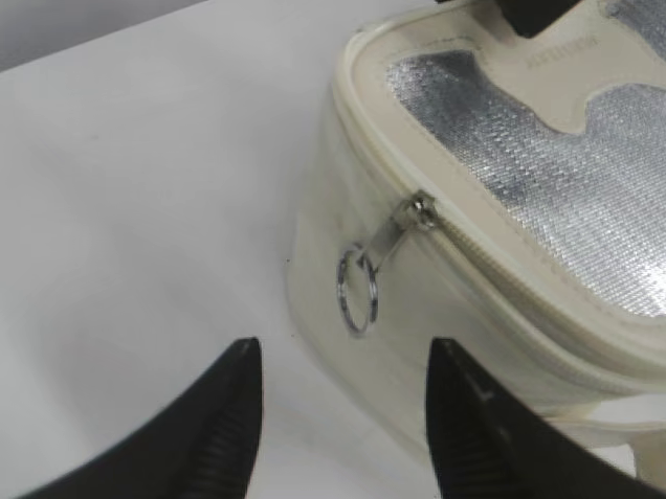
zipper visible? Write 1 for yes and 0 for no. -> 1
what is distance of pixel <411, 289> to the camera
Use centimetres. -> 16.7
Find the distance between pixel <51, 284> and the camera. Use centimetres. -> 26.5
